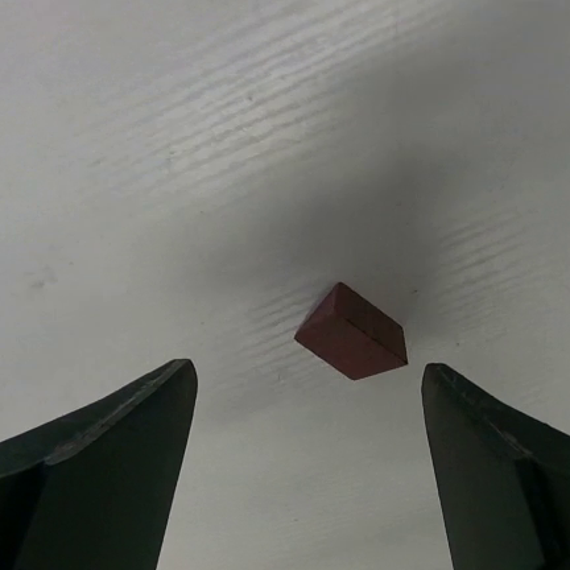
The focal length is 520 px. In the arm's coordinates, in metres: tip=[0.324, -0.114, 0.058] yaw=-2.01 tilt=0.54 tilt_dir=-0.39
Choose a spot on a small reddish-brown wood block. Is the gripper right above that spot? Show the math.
Small reddish-brown wood block: pixel (346, 331)
Spot straight below the gripper: (313, 336)
Error right in the picture ~ 0.011 m
Error up in the picture ~ 0.003 m
Picture right, in the arm's axes = (cos(yaw), sin(yaw)) = (cos(-2.01), sin(-2.01)) = (-0.425, -0.905)
Picture up, in the arm's axes = (-sin(yaw), cos(yaw)) = (0.905, -0.425)
Move = error right * picture right + error up * picture up = 0.011 * (-0.425, -0.905) + 0.003 * (0.905, -0.425) = (-0.002, -0.011) m
New position = tip + move = (0.324, -0.114) + (-0.002, -0.011) = (0.322, -0.125) m
Distance to move = sqrt((-0.002)**2 + (-0.011)**2) = 0.011 m
Lined up (within 0.02 m)? 0.011 < 0.02, so yes
